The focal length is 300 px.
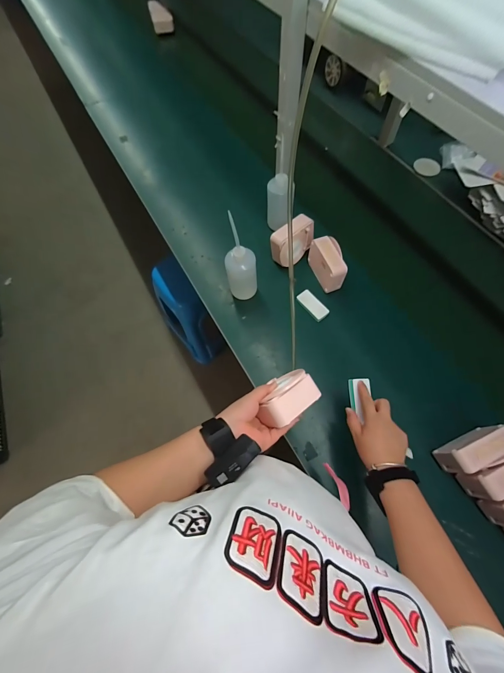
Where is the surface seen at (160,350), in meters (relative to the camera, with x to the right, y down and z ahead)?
(-0.473, 0.073, 1.534)

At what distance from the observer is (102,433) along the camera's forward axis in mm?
1405

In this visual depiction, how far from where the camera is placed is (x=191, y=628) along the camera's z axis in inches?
6.48

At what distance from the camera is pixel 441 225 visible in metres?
1.068

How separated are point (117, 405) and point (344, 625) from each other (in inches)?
56.63

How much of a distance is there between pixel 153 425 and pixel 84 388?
386 millimetres

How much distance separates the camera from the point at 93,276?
68.06 inches

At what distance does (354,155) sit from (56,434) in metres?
1.923

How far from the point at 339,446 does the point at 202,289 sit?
1.771ft

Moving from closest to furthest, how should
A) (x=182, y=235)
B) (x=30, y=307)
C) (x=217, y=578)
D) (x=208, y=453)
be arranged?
1. (x=217, y=578)
2. (x=208, y=453)
3. (x=182, y=235)
4. (x=30, y=307)

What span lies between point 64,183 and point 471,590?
8.672ft

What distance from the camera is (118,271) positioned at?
5.677 ft

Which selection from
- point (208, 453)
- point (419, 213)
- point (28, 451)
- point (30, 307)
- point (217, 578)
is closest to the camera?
point (217, 578)

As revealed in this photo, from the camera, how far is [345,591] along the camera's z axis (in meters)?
0.232

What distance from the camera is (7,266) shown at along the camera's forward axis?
1765 millimetres

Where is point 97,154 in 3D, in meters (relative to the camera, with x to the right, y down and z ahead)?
(-1.115, -1.312, 2.136)

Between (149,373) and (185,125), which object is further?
(149,373)

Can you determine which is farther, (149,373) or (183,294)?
(149,373)

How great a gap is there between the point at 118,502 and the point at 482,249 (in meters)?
1.147

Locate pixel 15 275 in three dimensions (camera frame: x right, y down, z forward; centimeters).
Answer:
(-138.7, -35.9, 174.2)

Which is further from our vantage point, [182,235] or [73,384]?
[73,384]

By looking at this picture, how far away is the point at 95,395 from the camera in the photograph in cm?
144.8

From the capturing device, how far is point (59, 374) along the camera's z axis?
56.84 inches
